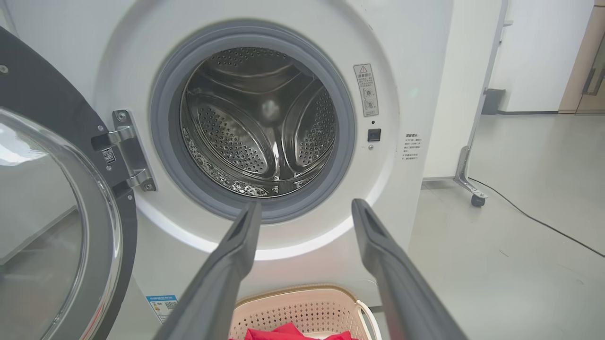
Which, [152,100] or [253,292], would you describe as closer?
[152,100]

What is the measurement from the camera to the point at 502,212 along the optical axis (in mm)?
927

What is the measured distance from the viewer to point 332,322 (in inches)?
20.91

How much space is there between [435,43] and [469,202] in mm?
959

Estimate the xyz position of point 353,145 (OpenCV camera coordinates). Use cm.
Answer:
(7.7, -5.4, 34.9)

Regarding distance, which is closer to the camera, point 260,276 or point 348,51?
point 348,51

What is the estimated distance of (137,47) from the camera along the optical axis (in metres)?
0.30

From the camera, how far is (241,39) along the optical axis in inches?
12.05

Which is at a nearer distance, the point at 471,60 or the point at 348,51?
the point at 348,51

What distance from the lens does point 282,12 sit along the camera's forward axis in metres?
0.29

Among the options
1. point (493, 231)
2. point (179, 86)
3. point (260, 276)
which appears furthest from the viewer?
point (493, 231)

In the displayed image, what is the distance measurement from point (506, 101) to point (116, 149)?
3062 mm

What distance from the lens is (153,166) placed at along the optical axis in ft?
1.25

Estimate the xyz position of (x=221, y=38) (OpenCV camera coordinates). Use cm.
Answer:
(-10.8, -19.1, 30.5)

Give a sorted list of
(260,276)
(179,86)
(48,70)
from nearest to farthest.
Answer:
(48,70) < (179,86) < (260,276)

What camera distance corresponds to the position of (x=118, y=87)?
323 millimetres

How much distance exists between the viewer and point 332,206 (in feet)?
1.32

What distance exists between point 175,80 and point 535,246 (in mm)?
1140

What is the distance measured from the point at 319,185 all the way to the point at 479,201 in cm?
91.2

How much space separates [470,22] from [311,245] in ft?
3.30

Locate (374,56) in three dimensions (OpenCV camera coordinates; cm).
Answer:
(9.2, -16.0, 29.3)

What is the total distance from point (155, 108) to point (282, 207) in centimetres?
25.2

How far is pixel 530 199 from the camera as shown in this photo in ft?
3.24
